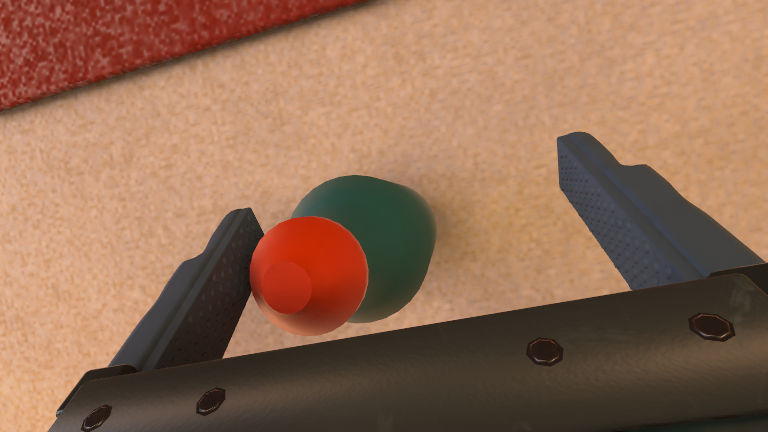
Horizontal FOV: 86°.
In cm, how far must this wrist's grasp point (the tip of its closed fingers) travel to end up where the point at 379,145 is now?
17.3

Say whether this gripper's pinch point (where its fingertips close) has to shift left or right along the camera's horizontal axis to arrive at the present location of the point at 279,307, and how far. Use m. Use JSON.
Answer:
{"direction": "left", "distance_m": 0.034}

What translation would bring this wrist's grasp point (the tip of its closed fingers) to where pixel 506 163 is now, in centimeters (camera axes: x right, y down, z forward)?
(8.4, -3.1, 15.2)

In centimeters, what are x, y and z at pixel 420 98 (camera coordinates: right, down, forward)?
(2.7, -8.8, 31.2)

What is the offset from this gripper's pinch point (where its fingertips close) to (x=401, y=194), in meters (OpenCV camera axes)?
(0.002, -0.002, 0.031)

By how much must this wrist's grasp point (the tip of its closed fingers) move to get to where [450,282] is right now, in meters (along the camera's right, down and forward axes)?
(0.044, 0.057, 0.162)

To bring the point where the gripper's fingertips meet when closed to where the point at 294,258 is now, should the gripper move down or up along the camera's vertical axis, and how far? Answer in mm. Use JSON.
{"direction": "down", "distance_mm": 18}

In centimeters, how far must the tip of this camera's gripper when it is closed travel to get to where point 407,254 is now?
3.1

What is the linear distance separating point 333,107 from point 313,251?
230 millimetres

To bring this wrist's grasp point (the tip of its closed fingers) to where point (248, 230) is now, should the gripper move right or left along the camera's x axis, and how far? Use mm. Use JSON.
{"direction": "left", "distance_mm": 55}

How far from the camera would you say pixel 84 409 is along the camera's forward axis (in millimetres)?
70

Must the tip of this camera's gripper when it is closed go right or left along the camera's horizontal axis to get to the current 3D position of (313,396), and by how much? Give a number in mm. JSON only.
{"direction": "left", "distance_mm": 16}

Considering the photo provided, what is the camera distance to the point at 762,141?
0.278 meters

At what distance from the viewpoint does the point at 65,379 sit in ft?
1.220

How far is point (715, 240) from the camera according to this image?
3.21 inches

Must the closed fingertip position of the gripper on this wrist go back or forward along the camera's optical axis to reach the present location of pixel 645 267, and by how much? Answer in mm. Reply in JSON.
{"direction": "back", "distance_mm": 62}

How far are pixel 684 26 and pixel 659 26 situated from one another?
0.016m

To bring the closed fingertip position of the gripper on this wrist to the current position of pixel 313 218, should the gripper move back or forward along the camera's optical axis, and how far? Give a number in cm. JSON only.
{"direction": "back", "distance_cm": 2.9}

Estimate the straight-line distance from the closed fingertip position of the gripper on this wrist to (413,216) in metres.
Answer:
0.030

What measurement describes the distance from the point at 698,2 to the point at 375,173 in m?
0.249
